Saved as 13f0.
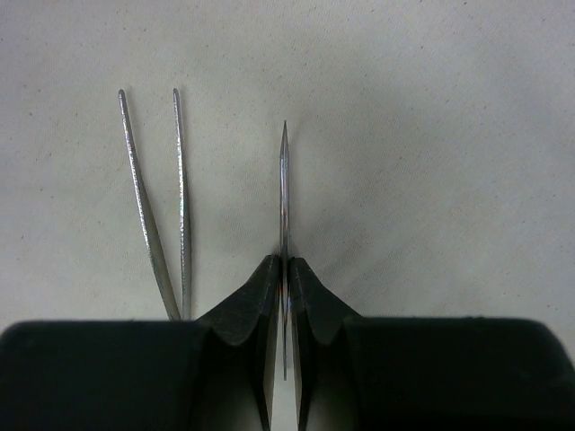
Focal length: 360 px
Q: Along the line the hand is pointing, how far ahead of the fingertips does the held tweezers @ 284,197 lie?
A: 0.9 cm
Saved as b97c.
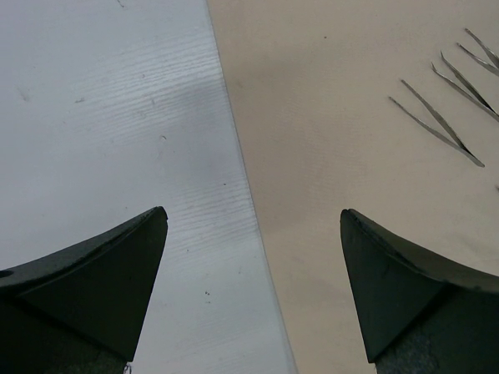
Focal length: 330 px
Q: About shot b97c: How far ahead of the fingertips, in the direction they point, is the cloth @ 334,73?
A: 18.7 cm
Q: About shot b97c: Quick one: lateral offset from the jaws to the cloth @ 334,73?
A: right by 6.6 cm
